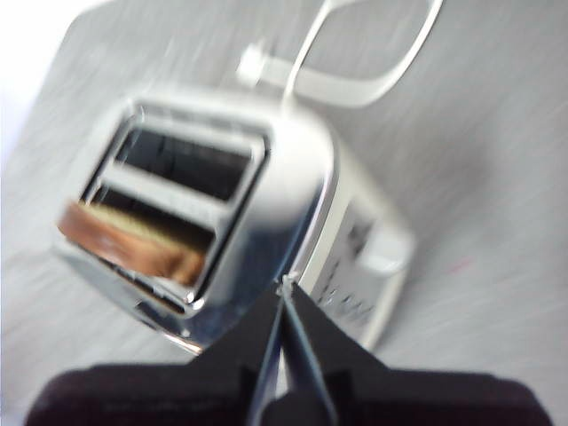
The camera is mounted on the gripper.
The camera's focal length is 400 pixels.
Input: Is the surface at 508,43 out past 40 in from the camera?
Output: no
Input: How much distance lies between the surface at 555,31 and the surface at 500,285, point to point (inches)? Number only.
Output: 9
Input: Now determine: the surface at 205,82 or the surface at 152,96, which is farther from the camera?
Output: surface at 205,82
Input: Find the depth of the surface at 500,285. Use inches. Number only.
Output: 13
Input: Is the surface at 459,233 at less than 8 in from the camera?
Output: no
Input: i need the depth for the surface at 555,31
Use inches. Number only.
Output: 14
